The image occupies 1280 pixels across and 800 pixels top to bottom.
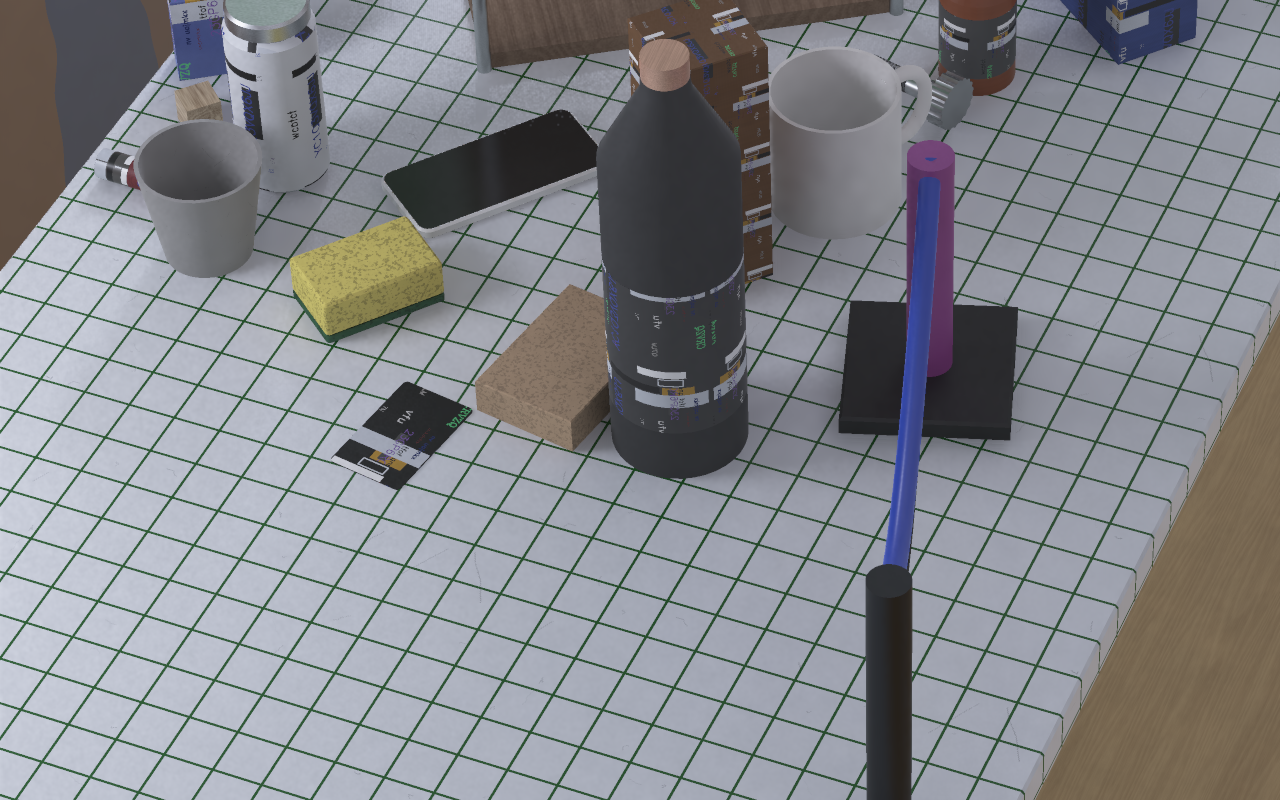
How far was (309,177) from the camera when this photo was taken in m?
3.274

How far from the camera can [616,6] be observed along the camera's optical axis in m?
3.395

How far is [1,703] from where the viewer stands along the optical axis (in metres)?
2.948

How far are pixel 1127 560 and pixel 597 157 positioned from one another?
41.5 centimetres

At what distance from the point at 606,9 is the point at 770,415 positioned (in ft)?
1.366

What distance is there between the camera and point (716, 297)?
9.756 feet

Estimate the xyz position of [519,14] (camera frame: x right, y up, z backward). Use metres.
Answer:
(-0.084, 0.270, -3.392)

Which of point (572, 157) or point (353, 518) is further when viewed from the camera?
point (572, 157)

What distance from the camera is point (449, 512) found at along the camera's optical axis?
10.020 feet

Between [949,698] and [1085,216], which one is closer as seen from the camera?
[949,698]

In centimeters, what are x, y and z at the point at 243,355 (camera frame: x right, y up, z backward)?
(-25.9, 2.9, -316.7)

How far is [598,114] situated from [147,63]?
32.00 inches

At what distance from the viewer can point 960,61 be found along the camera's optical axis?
331.3cm

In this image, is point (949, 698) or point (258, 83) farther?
point (258, 83)

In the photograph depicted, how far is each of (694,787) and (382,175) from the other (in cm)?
60.1

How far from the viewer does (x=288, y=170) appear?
3.262 m

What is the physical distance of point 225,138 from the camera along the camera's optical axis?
10.574 ft
